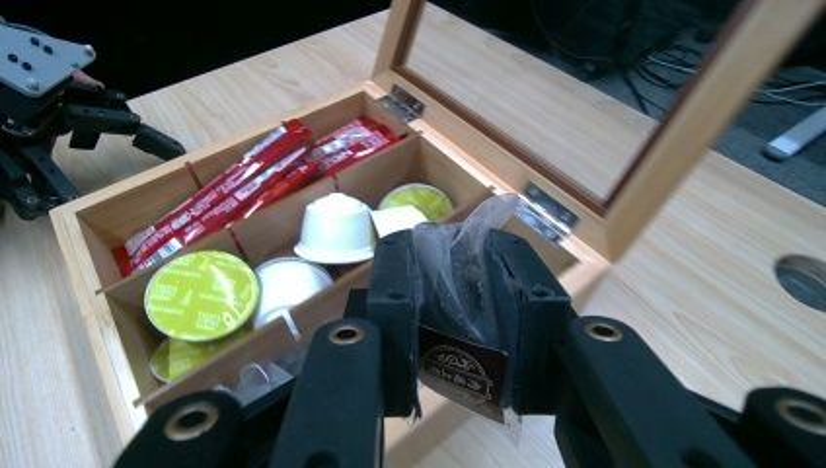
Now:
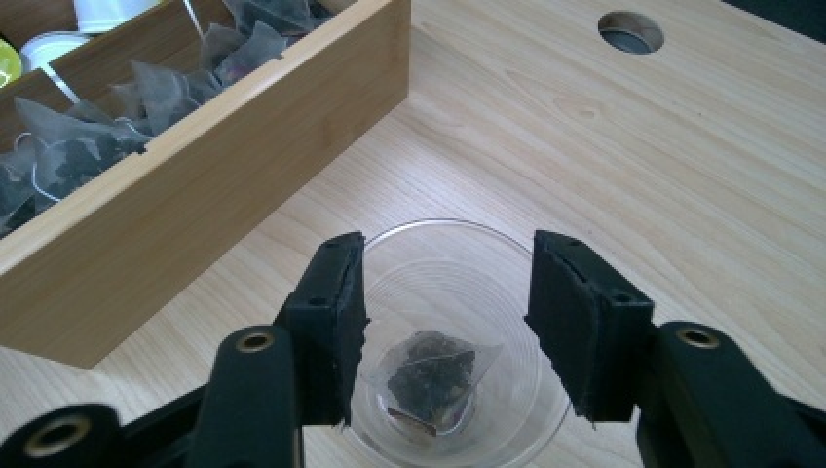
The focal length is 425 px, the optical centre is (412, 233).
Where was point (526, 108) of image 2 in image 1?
[699, 363]
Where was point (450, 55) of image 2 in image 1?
[615, 285]
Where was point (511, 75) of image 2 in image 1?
[680, 318]
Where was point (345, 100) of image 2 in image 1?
hidden
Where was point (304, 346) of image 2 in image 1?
on the gripper
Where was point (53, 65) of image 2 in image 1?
[292, 313]
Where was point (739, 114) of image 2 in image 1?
out of view
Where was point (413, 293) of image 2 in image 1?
out of view
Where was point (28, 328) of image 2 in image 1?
out of view
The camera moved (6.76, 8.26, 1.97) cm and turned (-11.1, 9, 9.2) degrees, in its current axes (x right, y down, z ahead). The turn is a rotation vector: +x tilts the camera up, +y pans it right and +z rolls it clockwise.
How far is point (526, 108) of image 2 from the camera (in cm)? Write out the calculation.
In image 1: (699, 363)
Lens distortion: small
Corrected for the turn = (699, 363) rotated by (11.1, -9, -9.2) degrees = (613, 233)
Parallax in y = 233 - 108 = 125 px
Pixels from centre = 233 - 233 = 0 px
Depth = (focal length * move down - pixels from centre * move ahead) / parallax = (425 * 8.26 - 0 * 1.97) / 125 = (3510.5 - 0) / 125 = 3510.5 / 125 = 28.1 cm
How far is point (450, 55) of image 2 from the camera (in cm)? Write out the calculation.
In image 1: (615, 285)
Lens distortion: small
Corrected for the turn = (615, 285) rotated by (11.1, -9, -9.2) degrees = (537, 176)
Parallax in y = 176 - 55 = 121 px
Pixels from centre = 176 - 233 = -57 px
Depth = (focal length * move down - pixels from centre * move ahead) / parallax = (425 * 8.26 - (-57) * 1.97) / 121 = (3510.5 - (-112.29)) / 121 = 3622.79 / 121 = 29.9 cm
